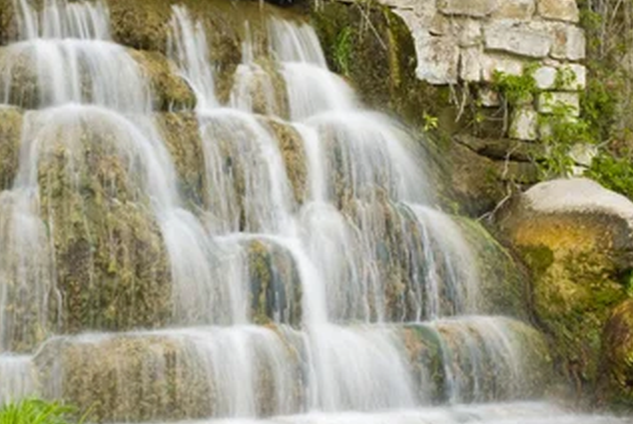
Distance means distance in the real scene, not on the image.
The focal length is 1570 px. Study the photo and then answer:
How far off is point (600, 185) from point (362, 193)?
8.05ft

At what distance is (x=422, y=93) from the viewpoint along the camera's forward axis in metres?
12.5

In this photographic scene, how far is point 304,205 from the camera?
416 inches

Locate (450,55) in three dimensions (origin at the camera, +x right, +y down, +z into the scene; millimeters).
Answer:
(1081, -1267, 12698)

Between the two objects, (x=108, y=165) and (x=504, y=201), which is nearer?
(x=108, y=165)

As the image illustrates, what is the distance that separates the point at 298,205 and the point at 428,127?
2.17 meters

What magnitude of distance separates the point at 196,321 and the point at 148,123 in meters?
1.48

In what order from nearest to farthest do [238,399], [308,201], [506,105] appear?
[238,399], [308,201], [506,105]

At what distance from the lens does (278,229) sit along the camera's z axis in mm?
10435

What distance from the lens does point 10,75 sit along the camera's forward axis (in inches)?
394

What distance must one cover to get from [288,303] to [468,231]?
6.54ft

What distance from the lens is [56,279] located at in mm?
9125

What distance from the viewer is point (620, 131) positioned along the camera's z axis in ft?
45.1

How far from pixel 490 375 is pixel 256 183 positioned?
1987mm

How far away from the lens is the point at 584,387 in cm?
1078

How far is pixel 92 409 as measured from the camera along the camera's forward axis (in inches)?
313

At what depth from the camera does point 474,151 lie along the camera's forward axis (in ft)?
41.5

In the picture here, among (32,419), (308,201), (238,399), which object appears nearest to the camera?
(32,419)

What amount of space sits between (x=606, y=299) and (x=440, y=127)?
224 cm

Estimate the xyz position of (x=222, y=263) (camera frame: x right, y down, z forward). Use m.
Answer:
(-0.58, 0.31, 9.66)

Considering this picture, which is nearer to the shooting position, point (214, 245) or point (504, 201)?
point (214, 245)

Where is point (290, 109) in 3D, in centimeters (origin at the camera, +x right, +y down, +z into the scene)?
(-19, -74, 1130)
